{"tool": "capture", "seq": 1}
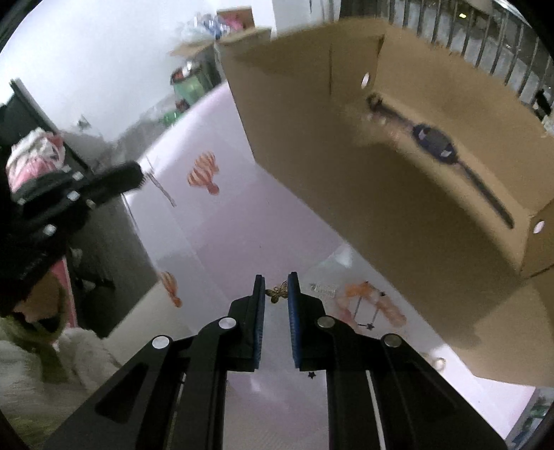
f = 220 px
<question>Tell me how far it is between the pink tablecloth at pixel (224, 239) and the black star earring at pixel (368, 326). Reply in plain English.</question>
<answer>Just about 13.5cm.</answer>
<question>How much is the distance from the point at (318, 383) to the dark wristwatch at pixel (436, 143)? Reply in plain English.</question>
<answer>Just about 25.0cm.</answer>
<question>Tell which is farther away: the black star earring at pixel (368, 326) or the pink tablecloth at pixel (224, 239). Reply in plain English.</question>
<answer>The pink tablecloth is deeper.</answer>
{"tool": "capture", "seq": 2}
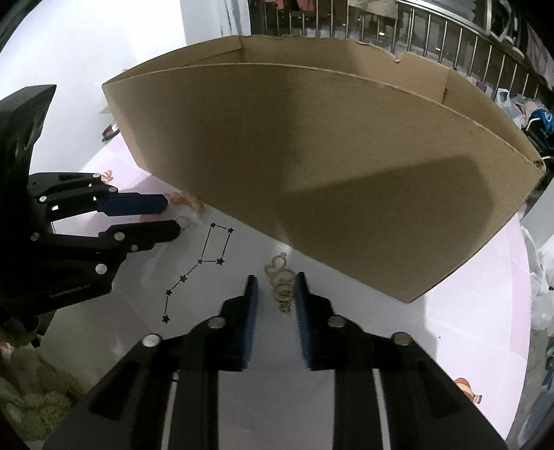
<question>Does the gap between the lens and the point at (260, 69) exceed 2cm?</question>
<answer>yes</answer>
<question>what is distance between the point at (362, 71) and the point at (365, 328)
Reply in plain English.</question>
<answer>Approximately 26.5cm.</answer>
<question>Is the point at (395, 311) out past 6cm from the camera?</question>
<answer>yes</answer>
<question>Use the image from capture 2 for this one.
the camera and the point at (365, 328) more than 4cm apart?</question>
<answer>yes</answer>
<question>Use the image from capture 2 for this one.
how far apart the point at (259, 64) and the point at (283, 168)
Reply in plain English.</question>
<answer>Close to 4.5cm.</answer>
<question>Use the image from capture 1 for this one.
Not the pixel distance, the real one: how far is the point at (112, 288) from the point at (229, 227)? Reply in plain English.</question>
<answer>Somewhere around 94.4cm.</answer>
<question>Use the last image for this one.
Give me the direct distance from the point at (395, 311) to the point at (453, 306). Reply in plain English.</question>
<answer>5.1cm</answer>
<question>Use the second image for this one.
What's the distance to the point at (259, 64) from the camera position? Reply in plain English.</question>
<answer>That's 5.6cm.</answer>
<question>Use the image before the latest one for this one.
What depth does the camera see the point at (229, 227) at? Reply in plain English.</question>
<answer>About 18.5cm from the camera.</answer>
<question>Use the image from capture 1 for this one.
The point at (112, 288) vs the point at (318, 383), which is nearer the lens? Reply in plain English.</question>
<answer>It looks like the point at (318, 383) is nearer.</answer>
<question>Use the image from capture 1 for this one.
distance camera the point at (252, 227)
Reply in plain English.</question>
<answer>Approximately 18.2cm.</answer>
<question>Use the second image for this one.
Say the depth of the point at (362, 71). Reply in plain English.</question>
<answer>Estimated at 19.9cm.</answer>
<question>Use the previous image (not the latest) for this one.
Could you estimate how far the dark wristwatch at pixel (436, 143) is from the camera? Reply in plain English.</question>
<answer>Close to 17.6cm.</answer>
